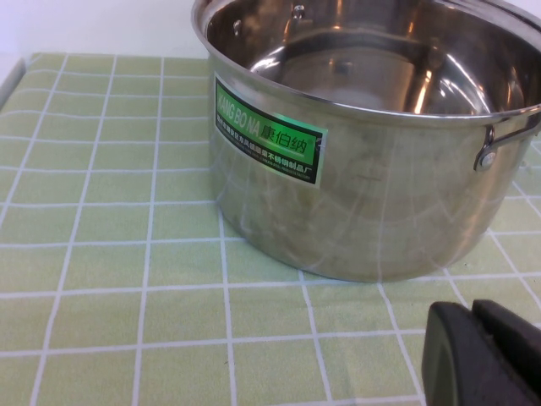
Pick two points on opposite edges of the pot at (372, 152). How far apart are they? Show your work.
True size ≈ 19.6 cm
Opposite edges: (210, 140), (530, 140)
Size in pixels = 530 − 210 = 320 px
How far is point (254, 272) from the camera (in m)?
0.338
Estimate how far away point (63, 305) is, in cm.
30.7
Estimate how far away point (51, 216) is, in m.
0.368
